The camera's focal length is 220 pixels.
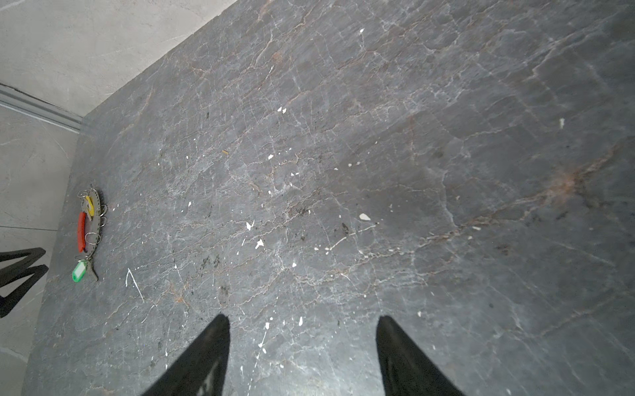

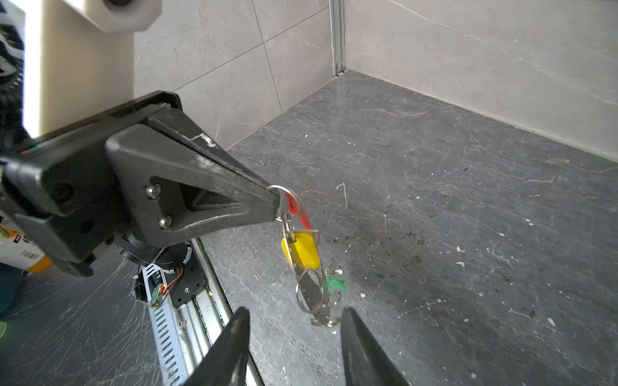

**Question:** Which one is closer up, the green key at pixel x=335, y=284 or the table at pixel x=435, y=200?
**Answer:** That would be the green key.

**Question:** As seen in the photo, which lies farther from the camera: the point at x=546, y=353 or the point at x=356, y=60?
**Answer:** The point at x=356, y=60 is further.

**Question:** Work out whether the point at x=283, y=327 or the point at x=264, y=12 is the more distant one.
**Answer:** The point at x=264, y=12 is farther.

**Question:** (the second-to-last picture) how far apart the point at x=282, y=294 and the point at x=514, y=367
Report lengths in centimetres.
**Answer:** Straight line: 16.4 centimeters.

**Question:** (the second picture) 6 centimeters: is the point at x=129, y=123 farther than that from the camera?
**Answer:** Yes

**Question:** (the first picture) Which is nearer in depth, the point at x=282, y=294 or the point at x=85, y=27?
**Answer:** The point at x=282, y=294, I think.

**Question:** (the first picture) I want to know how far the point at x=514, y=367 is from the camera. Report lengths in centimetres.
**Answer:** That's 13.0 centimeters.

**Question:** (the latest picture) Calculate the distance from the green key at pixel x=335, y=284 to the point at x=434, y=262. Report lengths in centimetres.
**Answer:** Close to 17.1 centimeters.

